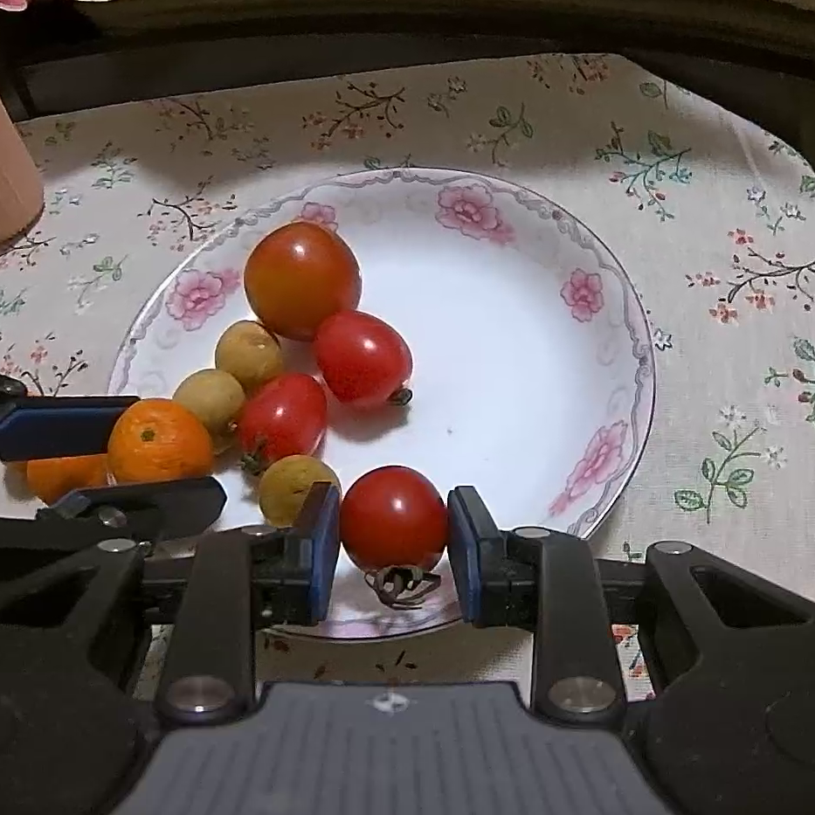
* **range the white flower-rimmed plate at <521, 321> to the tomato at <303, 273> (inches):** 3
